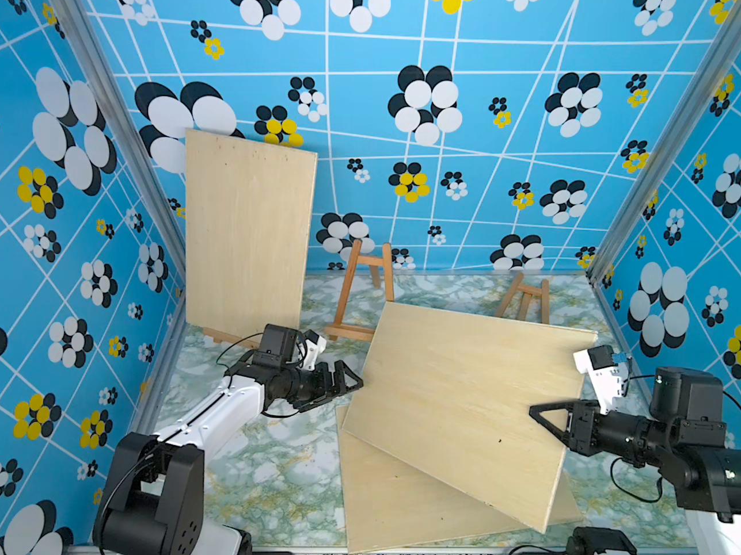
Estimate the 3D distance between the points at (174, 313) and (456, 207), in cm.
82.9
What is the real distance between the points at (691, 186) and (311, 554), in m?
1.075
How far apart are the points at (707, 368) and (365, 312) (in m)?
0.760
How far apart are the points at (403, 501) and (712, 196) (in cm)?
86.7
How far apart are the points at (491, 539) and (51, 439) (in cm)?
81.1
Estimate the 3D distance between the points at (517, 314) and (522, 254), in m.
0.207
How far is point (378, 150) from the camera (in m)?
0.984
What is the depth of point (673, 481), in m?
0.456
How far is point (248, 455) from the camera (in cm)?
89.6
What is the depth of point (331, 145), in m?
0.977
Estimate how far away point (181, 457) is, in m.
0.447
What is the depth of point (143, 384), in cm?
105.0
